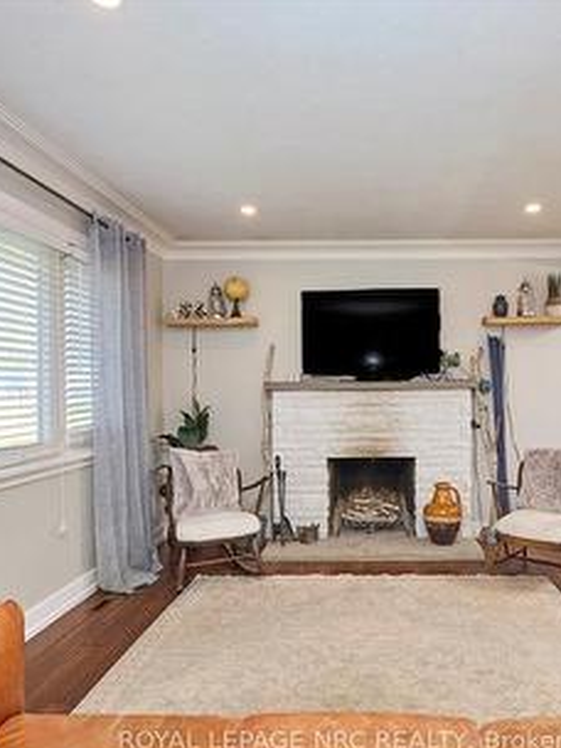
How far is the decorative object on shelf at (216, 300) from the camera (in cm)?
486.7
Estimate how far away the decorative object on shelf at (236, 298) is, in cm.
485.5
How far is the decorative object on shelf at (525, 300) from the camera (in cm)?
488.3
